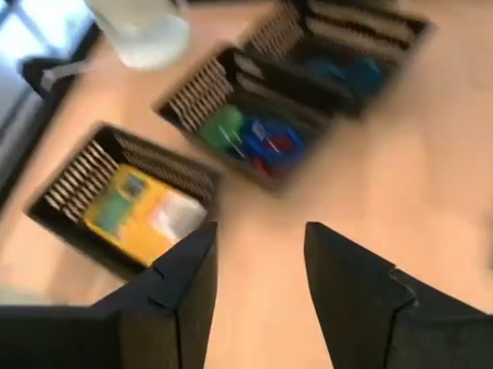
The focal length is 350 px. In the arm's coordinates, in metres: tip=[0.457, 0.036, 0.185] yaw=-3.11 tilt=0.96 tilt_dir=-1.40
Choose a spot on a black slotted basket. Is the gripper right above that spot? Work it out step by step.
Black slotted basket: at (339, 30)
Going straight down, the gripper lands at: (293, 340)
Offset right in the picture ≈ 0.087 m
Offset up in the picture ≈ 0.314 m
Picture right, in the arm's axes = (cos(yaw), sin(yaw)) = (cos(-3.11), sin(-3.11)) = (-1.000, -0.032)
Picture up, in the arm's axes = (-sin(yaw), cos(yaw)) = (0.032, -1.000)
Move = offset right * picture right + offset up * picture up = 0.087 * (-1.000, -0.032) + 0.314 * (0.032, -1.000) = (-0.077, -0.317) m
Target = tip + move = (0.457, 0.036) + (-0.077, -0.317) = (0.380, -0.281) m
Length of the move = sqrt((-0.077)^2 + (-0.317)^2) = 0.326 m
Lined up (within 0.02 m)? 0.326 >= 0.02, so no
